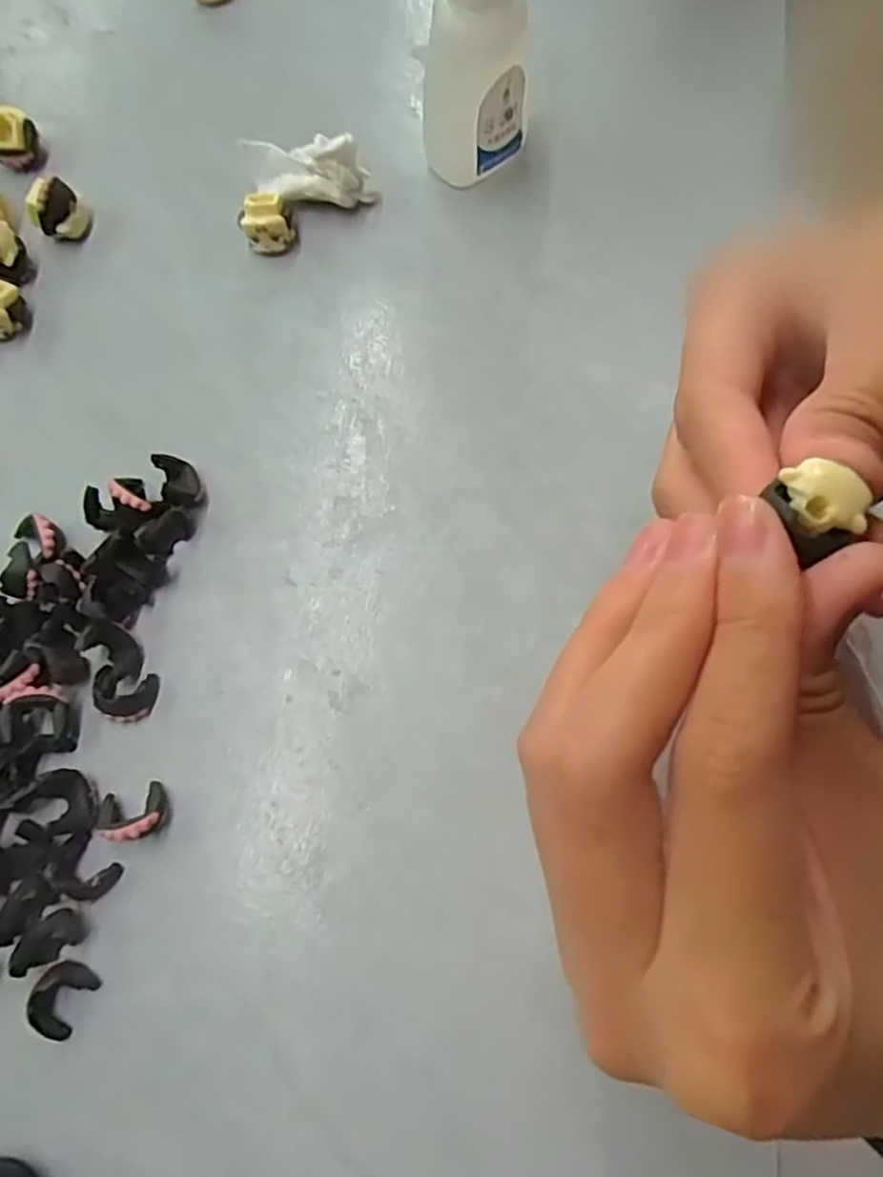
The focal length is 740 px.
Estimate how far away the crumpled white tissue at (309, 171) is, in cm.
23.1
